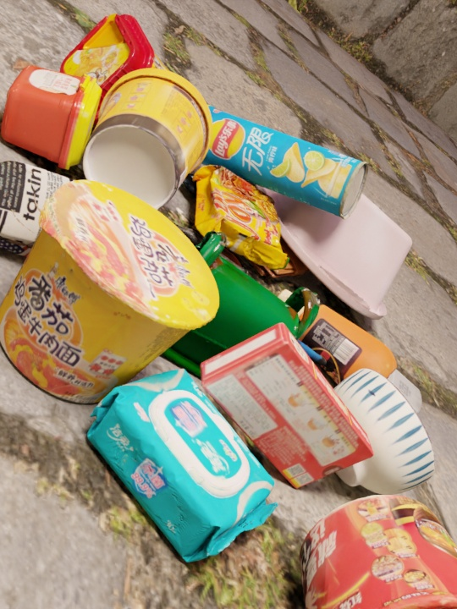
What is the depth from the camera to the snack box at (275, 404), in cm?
61.5
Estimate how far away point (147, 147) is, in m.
0.708
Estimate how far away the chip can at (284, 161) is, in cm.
91.4
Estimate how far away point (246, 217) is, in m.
0.848
